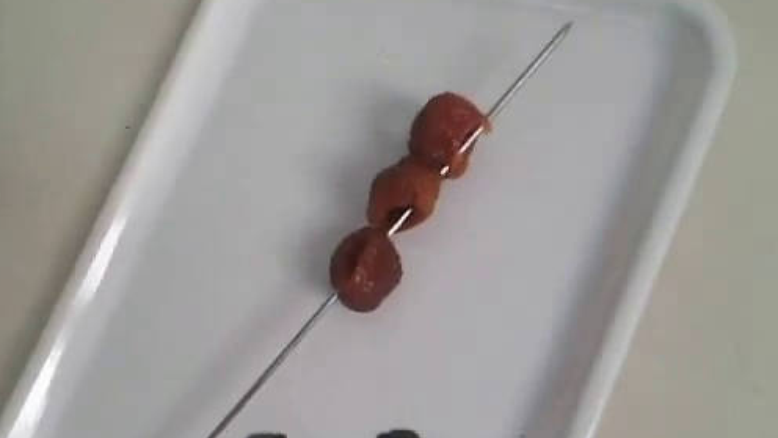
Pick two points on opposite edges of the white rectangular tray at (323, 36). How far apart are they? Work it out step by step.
Real size ~ 18.8 cm
Edge pixels: (113, 190), (609, 388)
Size in pixels = sqrt((609 - 113)**2 + (388 - 190)**2) = 534 px
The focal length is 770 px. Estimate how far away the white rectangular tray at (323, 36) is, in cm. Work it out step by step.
Distance = focal length * real size / size in pixels = 770 * 18.8 / 534 = 27.1 cm
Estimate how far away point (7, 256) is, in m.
0.31
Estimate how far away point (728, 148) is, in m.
0.23
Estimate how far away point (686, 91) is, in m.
0.24
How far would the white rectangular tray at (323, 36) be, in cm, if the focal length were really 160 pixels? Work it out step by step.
Distance = focal length * real size / size in pixels = 160 * 18.8 / 534 = 5.6 cm
